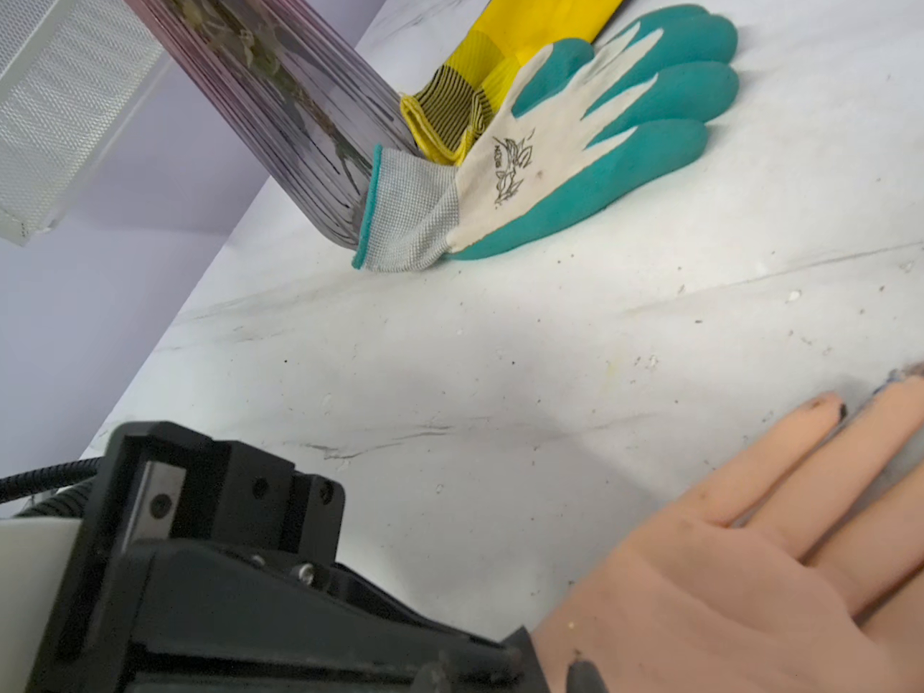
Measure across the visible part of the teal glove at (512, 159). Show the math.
Physical size ≈ 21.8 cm
Endpoints: (359, 241), (737, 41)
Size in pixels = √((737 - 359)² + (241 - 41)²) = 428 px
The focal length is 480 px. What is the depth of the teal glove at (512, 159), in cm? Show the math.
Distance from the camera = focal length × physical size / size in pixels = 480 × 21.8 / 428 = 24.4 cm
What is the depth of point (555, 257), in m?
0.25
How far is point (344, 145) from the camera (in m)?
0.31
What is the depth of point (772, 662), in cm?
13.2
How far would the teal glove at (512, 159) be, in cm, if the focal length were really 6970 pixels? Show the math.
Distance from the camera = focal length × physical size / size in pixels = 6970 × 21.8 / 428 = 355.0 cm
